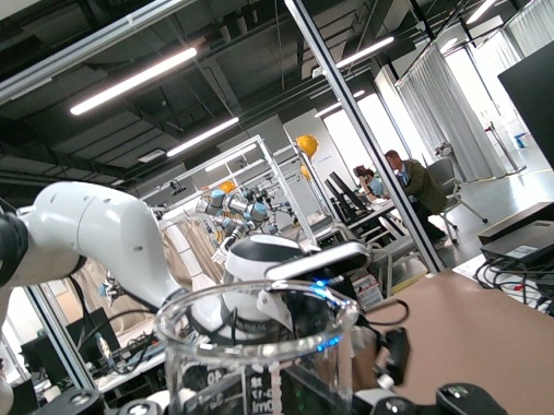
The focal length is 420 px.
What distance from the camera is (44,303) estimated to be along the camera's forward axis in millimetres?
1377

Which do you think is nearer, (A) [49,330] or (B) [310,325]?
(B) [310,325]

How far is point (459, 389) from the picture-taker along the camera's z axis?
104mm

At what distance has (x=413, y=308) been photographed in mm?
1123

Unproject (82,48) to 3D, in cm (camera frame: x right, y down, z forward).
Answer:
(-61.5, -50.5, 138.1)

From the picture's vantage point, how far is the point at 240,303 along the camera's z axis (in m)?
0.135

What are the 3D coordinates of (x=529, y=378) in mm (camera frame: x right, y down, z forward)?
(384, 260, 610)

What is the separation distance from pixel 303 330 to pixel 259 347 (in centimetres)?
3.7

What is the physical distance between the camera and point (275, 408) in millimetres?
97

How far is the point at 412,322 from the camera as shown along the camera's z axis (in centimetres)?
104.1

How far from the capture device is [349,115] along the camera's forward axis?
4.267ft

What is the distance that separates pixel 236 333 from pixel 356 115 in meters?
1.229

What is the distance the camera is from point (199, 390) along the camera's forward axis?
0.099m

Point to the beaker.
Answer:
[255,378]

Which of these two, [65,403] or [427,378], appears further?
[427,378]

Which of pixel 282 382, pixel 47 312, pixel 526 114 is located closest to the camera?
pixel 282 382

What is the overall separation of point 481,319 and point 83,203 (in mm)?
784

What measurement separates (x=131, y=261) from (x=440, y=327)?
28.08 inches
